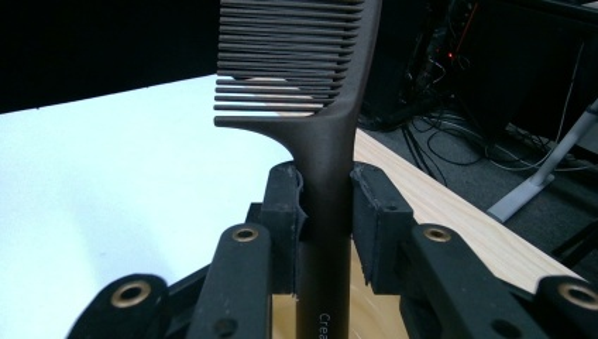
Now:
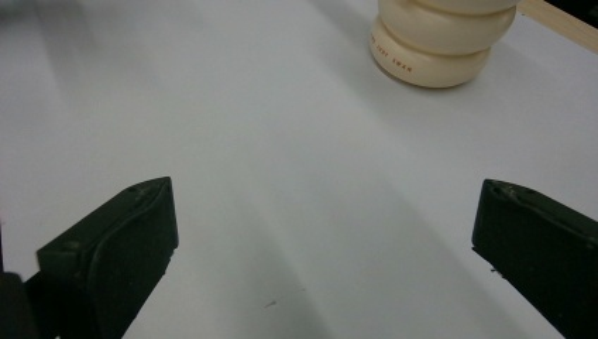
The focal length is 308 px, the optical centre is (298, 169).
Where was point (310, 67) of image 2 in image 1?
out of view
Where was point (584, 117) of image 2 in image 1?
out of view
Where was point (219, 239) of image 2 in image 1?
out of view
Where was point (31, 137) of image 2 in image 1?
out of view
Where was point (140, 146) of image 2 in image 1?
out of view
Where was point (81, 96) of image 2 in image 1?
out of view
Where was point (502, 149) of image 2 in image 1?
out of view
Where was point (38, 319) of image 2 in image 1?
on the gripper
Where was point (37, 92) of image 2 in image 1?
out of view
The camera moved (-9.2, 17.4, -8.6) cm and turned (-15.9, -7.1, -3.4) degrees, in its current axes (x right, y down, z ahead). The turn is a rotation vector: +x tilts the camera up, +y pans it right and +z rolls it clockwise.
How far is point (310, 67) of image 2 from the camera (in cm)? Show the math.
Same point in image 1: out of view, so can't triangulate
Depth by eye ≈ 27.2 cm
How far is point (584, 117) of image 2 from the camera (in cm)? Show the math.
Same point in image 1: out of view, so can't triangulate
Depth by eye ≈ 24.6 cm
